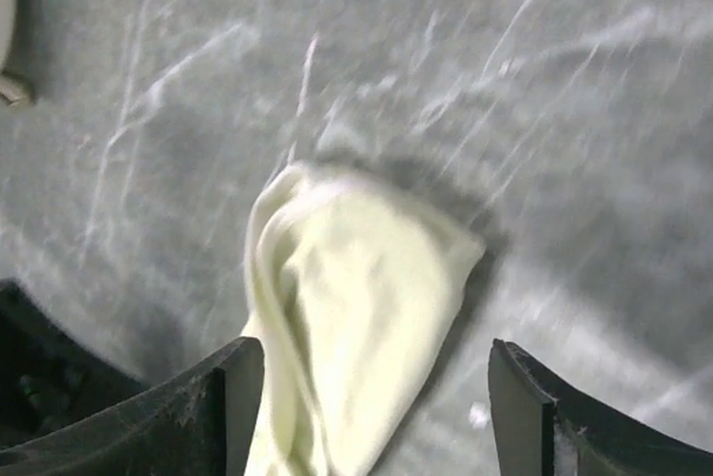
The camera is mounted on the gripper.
(1) distance from camera to the cloth at (361, 261)? Use inches. Roughly is fine. Just the number.
Solution: 8
